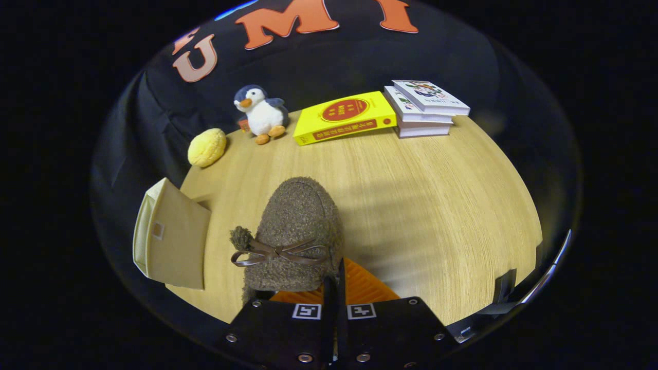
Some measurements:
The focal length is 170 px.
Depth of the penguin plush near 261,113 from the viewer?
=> 42 centimetres
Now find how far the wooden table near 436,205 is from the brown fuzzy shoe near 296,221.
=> 25 centimetres
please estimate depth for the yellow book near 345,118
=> 38 centimetres
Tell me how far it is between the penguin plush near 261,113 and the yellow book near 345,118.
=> 26 centimetres
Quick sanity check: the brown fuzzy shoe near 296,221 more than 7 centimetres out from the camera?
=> Yes
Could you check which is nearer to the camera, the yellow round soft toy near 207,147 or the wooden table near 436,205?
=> The wooden table
